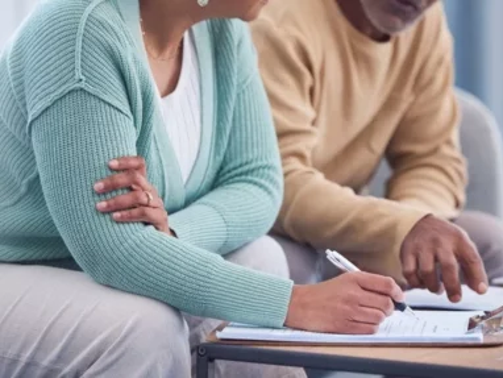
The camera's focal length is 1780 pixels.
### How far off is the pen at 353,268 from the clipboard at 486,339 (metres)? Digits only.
0.20

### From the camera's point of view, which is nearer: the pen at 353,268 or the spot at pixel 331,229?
pen at 353,268

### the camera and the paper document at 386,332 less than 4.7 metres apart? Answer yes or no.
Yes.

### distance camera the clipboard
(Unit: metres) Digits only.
1.85

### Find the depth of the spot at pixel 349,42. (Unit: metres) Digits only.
2.71

